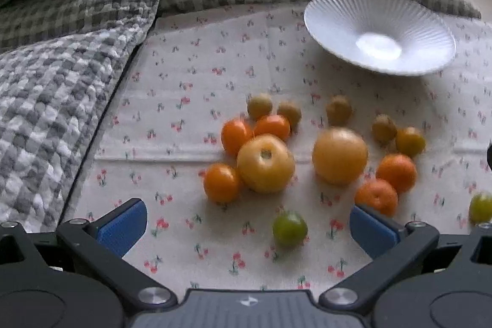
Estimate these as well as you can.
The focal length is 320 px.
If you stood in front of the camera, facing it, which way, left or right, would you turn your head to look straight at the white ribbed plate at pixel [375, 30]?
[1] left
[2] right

[1] left

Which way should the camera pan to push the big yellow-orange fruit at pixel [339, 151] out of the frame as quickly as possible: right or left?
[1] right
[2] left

[2] left

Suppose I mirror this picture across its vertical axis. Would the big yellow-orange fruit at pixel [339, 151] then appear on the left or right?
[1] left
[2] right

[1] left

